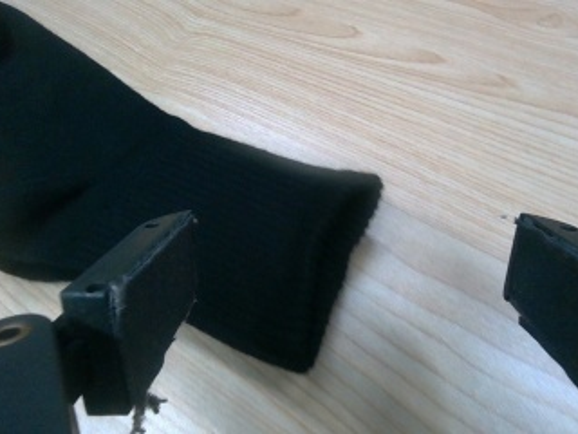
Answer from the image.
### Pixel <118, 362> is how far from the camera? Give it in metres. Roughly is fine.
0.07

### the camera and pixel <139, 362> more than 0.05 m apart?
Yes.

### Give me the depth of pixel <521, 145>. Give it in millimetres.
166

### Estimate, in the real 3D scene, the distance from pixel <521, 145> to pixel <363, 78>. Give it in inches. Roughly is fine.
3

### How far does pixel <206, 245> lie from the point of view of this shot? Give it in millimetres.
140

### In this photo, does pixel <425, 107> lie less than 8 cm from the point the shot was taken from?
No.

